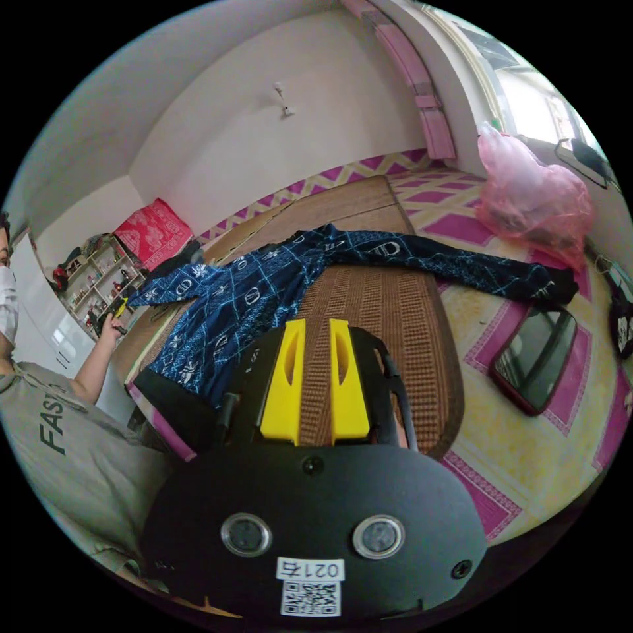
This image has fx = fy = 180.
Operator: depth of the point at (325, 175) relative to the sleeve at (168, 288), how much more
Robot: 83.0 cm.
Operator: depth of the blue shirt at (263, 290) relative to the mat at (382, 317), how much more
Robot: 19.5 cm.
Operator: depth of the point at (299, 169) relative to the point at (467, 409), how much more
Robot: 134.7 cm.
